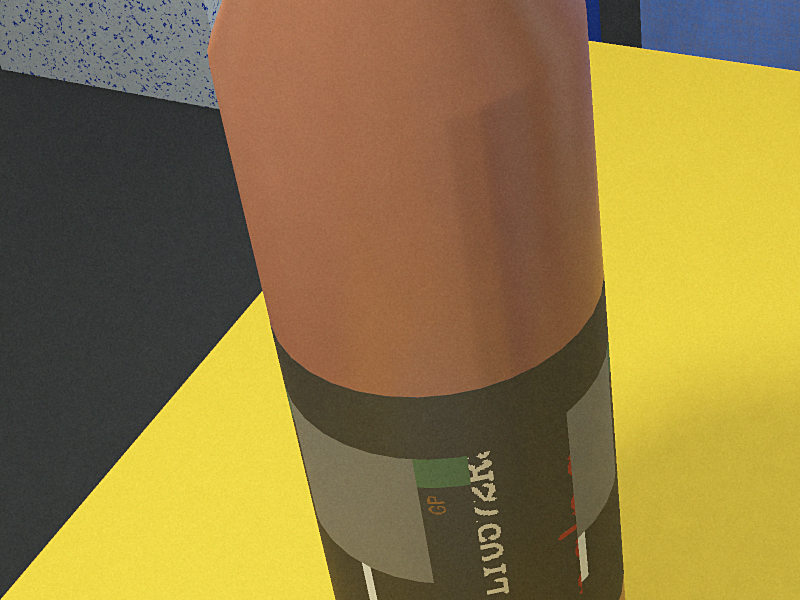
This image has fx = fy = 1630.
The point at (126, 18) — depth in inches? Roughly is fine. Tell me briefly. Depth: 90 inches.
The point at (261, 316) — depth in inches? Roughly is fine. Tell me briefly. Depth: 26 inches.
The point at (185, 121) — depth in inches? Roughly is fine. Tell me briefly. Depth: 91 inches.
The point at (486, 590) — depth in inches? Roughly is fine. Tell me briefly. Depth: 17 inches.
